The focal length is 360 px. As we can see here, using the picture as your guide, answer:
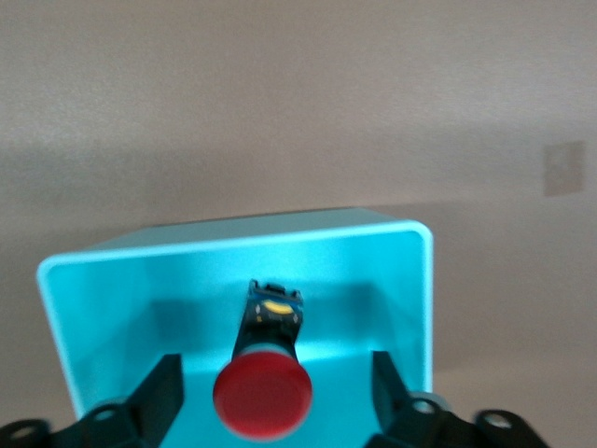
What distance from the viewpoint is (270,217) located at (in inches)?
7.68

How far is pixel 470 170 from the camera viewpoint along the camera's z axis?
201 mm

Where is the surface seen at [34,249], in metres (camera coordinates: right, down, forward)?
(-0.146, 0.012, 0.196)

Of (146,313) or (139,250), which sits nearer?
(139,250)

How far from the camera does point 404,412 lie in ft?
0.35

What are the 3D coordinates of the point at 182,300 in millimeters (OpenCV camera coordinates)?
(-68, 41, 207)

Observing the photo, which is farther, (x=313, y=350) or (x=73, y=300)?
(x=313, y=350)

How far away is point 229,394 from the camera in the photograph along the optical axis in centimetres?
13.2

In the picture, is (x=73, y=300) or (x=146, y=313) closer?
(x=73, y=300)

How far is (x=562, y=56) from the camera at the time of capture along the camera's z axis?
0.19 meters

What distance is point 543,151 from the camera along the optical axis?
201mm

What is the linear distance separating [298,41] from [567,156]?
0.16 m

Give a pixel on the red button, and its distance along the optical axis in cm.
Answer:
(262,397), 13.4 cm

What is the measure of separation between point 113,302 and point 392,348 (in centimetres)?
13.9

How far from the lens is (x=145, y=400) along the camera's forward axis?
11.7cm

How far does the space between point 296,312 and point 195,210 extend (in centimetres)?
7.8

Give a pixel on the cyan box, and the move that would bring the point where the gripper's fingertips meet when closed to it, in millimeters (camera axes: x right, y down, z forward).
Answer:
[410,281], offset (56, -40, -13)

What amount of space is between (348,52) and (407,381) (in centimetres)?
16.3

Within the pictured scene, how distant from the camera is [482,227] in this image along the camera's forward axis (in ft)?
0.69
